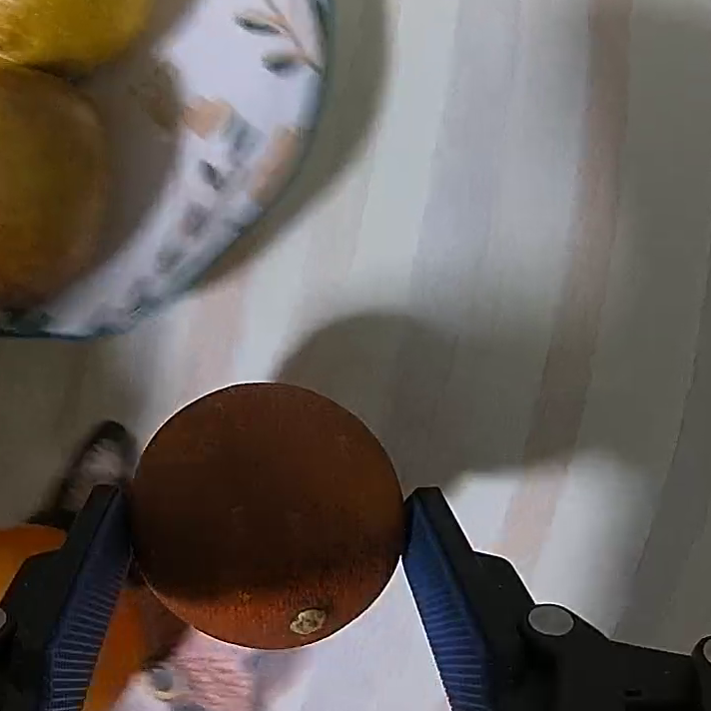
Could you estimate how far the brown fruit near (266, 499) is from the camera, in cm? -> 9.9 cm
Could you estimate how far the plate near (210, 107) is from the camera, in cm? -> 16.6 cm
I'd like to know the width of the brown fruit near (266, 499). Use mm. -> 49 mm
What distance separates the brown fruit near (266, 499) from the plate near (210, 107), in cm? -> 11.5 cm
